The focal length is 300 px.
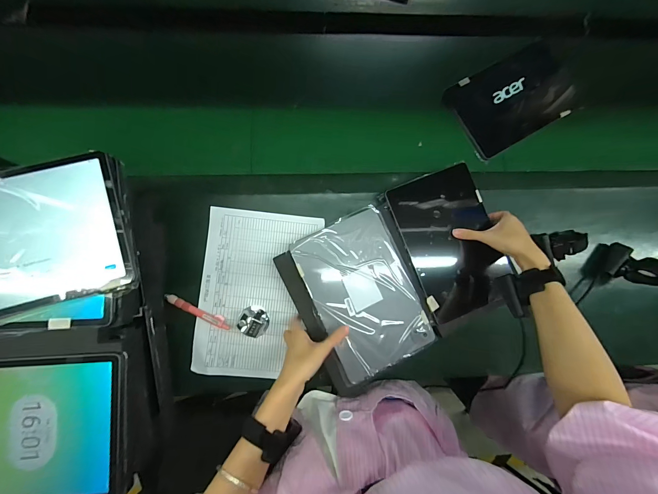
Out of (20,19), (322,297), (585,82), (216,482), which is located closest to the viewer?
(216,482)

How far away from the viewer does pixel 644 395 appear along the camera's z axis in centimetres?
49.8

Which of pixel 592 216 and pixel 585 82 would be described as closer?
pixel 592 216

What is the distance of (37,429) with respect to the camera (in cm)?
35.1

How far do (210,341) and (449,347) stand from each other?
1.503 feet

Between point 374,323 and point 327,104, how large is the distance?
55.7cm

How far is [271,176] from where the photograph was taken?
0.56m

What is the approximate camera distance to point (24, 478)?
1.122ft

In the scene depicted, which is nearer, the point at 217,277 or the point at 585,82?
the point at 217,277

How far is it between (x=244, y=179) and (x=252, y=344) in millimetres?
299

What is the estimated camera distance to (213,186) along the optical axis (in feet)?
1.75

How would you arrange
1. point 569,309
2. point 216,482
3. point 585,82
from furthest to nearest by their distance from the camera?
point 585,82, point 569,309, point 216,482

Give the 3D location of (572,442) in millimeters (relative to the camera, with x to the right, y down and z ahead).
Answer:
(232, 186, 286)

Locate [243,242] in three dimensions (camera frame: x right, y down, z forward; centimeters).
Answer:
(-15.9, -0.8, 55.4)

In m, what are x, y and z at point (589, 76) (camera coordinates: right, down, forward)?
(1.189, -0.779, 1.369)

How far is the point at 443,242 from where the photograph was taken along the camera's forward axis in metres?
0.95

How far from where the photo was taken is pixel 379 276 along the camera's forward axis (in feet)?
1.70

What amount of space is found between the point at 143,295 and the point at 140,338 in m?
0.07

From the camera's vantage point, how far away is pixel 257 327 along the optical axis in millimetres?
495

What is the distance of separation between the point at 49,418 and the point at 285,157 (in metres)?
0.66

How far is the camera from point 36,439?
0.35m

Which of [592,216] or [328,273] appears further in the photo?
[592,216]

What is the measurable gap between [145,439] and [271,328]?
0.23 metres
